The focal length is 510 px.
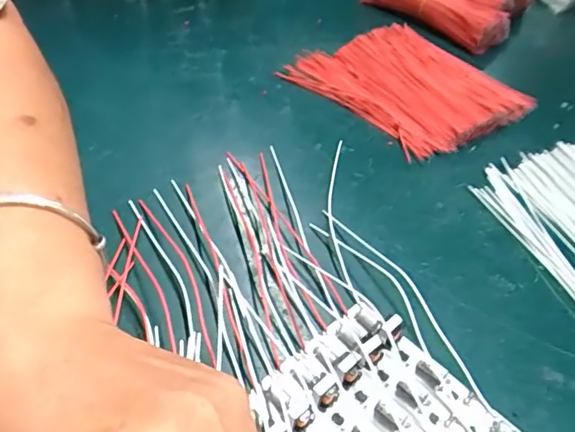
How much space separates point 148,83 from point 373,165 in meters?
0.199

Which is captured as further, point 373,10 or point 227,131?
point 373,10

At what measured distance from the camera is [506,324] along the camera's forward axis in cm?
26.0

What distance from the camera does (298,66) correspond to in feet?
1.403

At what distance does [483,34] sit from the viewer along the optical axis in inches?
18.97

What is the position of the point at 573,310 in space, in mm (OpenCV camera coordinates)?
(152, 50, 269)

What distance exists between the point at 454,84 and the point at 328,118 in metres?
0.119

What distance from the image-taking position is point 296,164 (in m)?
0.345

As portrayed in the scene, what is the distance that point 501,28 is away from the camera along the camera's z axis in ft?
1.681

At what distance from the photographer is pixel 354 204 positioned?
317 millimetres

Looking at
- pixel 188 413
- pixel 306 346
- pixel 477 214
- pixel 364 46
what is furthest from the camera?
pixel 364 46

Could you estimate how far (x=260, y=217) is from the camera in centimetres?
29.2

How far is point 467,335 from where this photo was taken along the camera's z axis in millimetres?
251

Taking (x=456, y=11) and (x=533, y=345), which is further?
(x=456, y=11)

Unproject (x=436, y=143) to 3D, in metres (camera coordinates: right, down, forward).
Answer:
(0.109, -0.053, 0.369)

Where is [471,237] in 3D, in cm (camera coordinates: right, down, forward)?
(11.1, 1.3, 30.3)

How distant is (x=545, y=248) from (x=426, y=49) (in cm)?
24.5

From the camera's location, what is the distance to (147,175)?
31.8 cm

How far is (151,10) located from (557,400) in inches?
20.16

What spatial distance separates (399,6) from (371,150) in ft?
0.886

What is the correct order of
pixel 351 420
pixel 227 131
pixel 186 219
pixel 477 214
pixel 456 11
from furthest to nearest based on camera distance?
pixel 456 11 > pixel 227 131 > pixel 477 214 > pixel 186 219 > pixel 351 420

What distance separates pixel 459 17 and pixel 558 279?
1.077 ft

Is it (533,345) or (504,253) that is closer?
(533,345)
